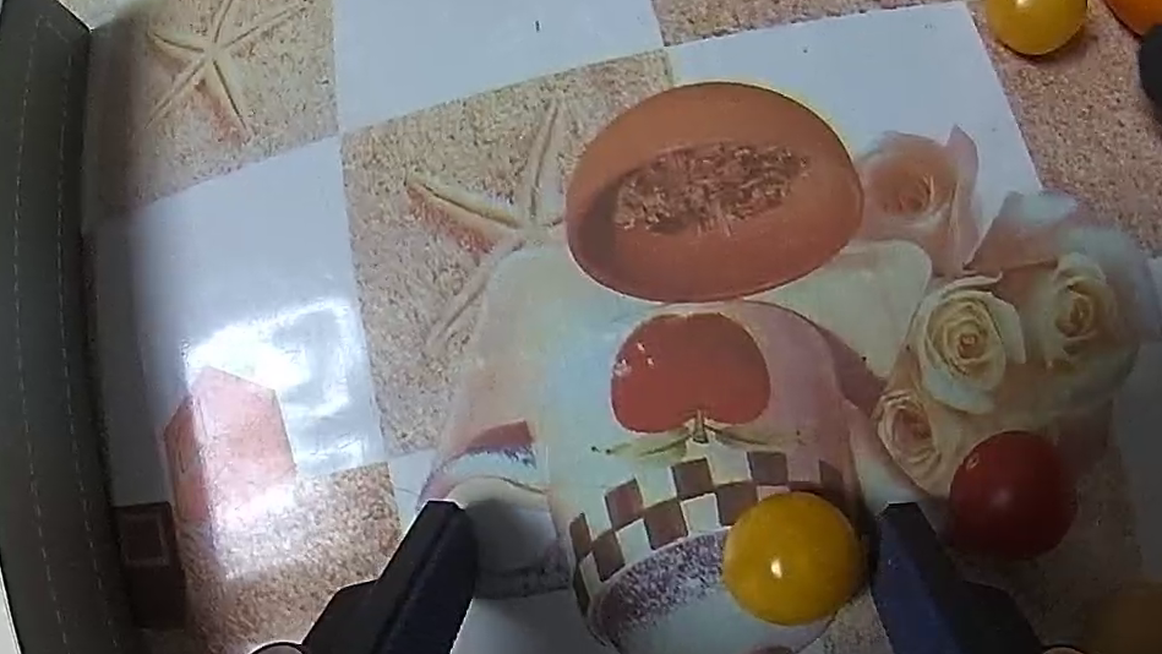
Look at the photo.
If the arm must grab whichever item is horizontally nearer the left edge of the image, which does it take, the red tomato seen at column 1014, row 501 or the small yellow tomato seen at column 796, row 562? the small yellow tomato
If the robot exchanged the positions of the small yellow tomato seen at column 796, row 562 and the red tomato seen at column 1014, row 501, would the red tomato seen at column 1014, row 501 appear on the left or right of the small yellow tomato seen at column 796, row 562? left
